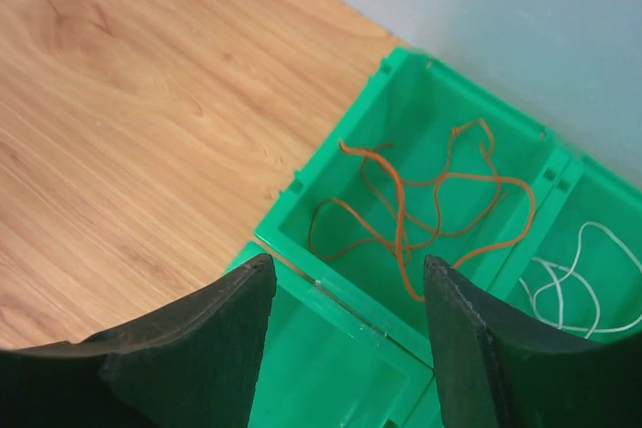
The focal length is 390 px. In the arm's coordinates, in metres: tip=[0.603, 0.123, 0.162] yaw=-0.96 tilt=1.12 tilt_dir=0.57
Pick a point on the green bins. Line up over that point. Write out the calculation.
Green bins: at (348, 298)
Where the gripper would land: (344, 279)
Error right in the image ≈ 0.002 m
Error up in the image ≈ -0.010 m
Image right, in the arm's axes = (cos(yaw), sin(yaw)) = (cos(-0.96), sin(-0.96)) = (0.574, -0.819)
Image up, in the arm's axes = (-sin(yaw), cos(yaw)) = (0.819, 0.574)
Move = error right × image right + error up × image up = 0.002 × (0.574, -0.819) + (-0.010) × (0.819, 0.574) = (-0.007, -0.007) m
New position = tip + move = (0.603, 0.123) + (-0.007, -0.007) = (0.596, 0.116) m
Length of the move = √((-0.007)² + (-0.007)²) = 0.010 m
Lined up before moving (within 0.02 m)? 0.010 < 0.02, so yes
